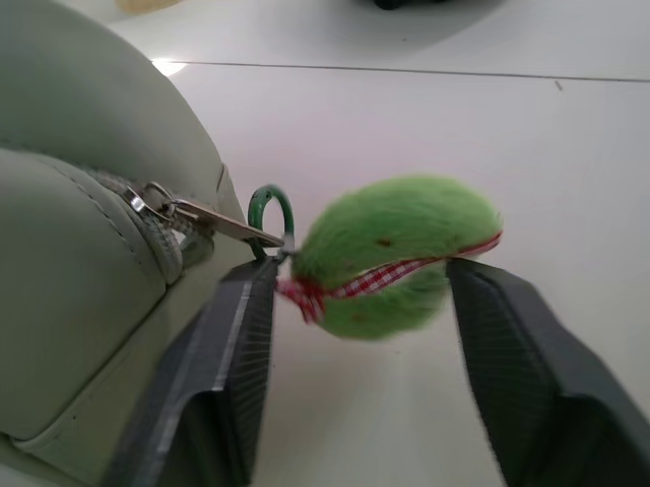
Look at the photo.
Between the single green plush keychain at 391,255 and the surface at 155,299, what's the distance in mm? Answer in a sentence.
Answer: A straight line from the single green plush keychain at 391,255 to the surface at 155,299 would be 57mm long.
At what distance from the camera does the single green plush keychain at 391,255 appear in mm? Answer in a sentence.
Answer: The camera sees the single green plush keychain at 391,255 at a depth of 97mm.
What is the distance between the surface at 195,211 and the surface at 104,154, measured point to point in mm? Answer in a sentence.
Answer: The 3D distance between the surface at 195,211 and the surface at 104,154 comes to 24mm.
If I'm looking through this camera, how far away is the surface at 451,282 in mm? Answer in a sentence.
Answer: In camera coordinates, the surface at 451,282 has a depth of 96mm.
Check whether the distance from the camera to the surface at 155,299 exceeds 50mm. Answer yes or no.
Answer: yes
